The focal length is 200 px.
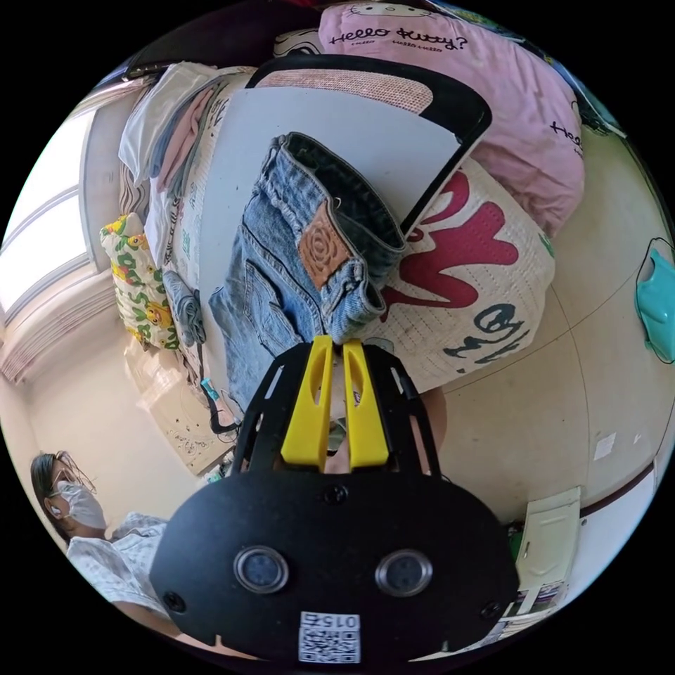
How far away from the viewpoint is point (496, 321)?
144 mm

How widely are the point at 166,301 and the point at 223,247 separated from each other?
1.057 meters

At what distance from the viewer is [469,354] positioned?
7.06 inches

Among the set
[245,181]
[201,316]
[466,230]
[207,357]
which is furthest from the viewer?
[207,357]

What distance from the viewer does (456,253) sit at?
0.136 meters

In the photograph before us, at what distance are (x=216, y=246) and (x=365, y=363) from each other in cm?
42.2

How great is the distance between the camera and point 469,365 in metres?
0.192

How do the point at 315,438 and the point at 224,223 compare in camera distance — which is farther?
the point at 224,223

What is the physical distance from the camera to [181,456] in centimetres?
131.2

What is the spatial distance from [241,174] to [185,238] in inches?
15.22

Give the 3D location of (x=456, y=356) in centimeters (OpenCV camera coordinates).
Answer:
(12.7, 1.4, 18.6)

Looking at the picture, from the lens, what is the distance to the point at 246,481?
46 millimetres

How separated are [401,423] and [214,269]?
1.604 feet

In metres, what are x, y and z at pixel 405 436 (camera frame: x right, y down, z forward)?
(0.025, 0.034, 0.064)

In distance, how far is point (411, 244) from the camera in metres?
0.155

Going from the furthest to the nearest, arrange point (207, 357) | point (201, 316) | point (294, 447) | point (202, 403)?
1. point (202, 403)
2. point (207, 357)
3. point (201, 316)
4. point (294, 447)

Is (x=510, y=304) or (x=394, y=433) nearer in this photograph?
(x=394, y=433)

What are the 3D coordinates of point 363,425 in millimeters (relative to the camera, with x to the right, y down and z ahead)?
(10, 31, 69)

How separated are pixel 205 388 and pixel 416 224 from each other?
136.3cm

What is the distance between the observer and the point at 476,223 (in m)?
0.117

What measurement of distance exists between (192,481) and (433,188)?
2.330 m

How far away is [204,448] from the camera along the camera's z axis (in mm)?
1433
